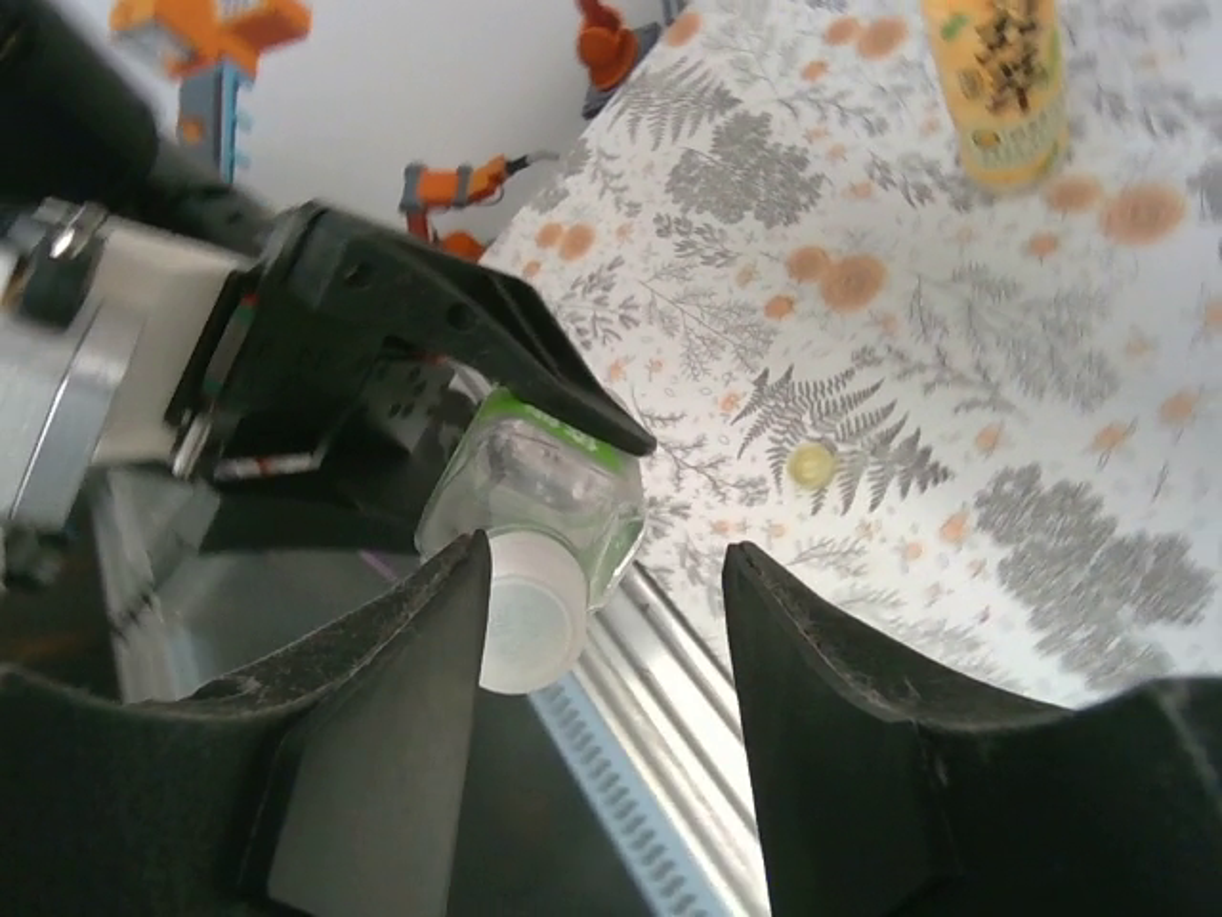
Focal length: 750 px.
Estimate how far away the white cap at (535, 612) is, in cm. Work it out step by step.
Actual span ≈ 3.5 cm
Edge pixels: (530, 690), (541, 535)
Span in pixels = √((541 - 530)² + (690 - 535)²) = 155 px
Depth = focal length · actual span / span in pixels = 750 · 3.5 / 155 = 16.9 cm
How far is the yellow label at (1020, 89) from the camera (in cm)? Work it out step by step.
Actual span ≈ 6.3 cm
Edge pixels: (946, 97), (1062, 85)
Span in pixels = √((1062 - 946)² + (97 - 85)²) = 117 px
Depth = focal length · actual span / span in pixels = 750 · 6.3 / 117 = 40.4 cm
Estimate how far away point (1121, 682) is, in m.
0.379
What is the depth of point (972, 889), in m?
0.054
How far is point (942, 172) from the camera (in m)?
0.529
